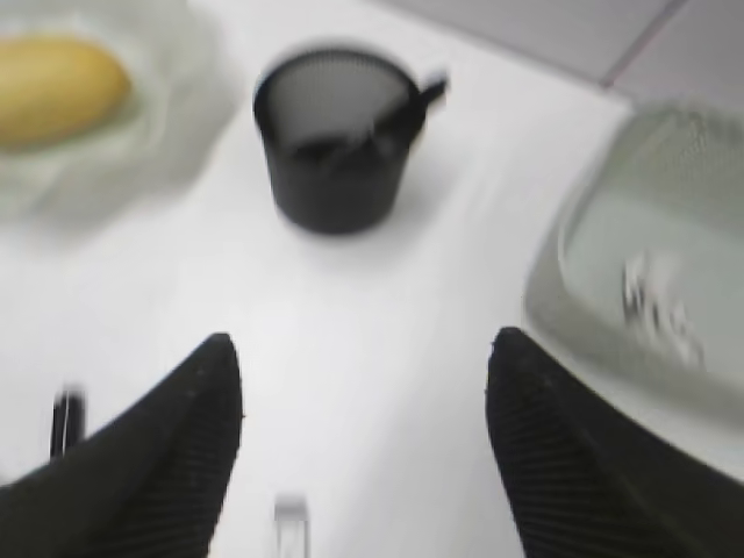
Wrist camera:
In this wrist-cam shot, is the waste paper at column 658, row 308 right of the fingers? (Y/N)
Y.
How far is the waste paper at column 658, row 308 beyond where the jaws currently end, along the gripper axis? Answer in a sentence.
The approach depth from the fingertips to the waste paper at column 658, row 308 is about 0.185 m.
